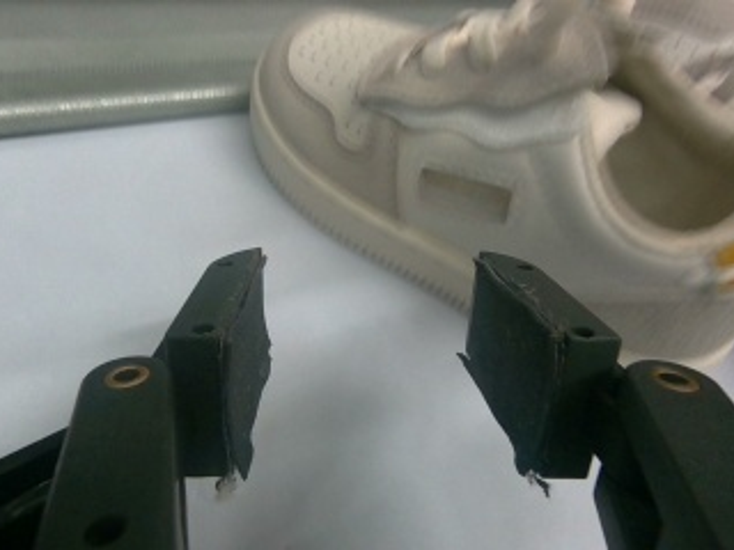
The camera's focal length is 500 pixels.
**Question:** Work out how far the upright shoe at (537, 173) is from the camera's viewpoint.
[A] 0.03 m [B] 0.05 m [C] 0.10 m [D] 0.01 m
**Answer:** [C] 0.10 m

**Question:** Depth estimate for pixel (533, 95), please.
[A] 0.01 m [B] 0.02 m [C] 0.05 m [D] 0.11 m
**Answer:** [D] 0.11 m

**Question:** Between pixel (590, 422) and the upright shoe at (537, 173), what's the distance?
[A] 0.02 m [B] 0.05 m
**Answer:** [B] 0.05 m

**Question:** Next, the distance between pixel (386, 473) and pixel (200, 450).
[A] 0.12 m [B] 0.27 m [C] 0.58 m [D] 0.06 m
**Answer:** [D] 0.06 m

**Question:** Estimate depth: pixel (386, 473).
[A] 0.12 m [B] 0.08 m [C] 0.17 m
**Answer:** [A] 0.12 m

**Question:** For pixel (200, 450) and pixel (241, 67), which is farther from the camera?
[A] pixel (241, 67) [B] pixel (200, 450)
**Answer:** [A] pixel (241, 67)

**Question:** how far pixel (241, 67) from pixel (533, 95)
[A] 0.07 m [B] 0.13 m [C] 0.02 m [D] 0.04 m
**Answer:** [B] 0.13 m

